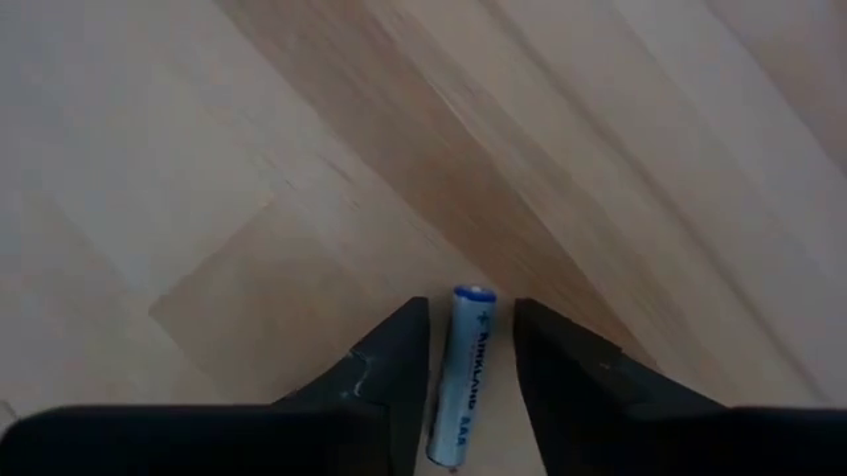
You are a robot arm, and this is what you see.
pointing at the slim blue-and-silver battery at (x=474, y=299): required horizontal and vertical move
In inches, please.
0.0 inches to the right / 0.3 inches up
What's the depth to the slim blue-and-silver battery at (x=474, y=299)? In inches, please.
4.0 inches
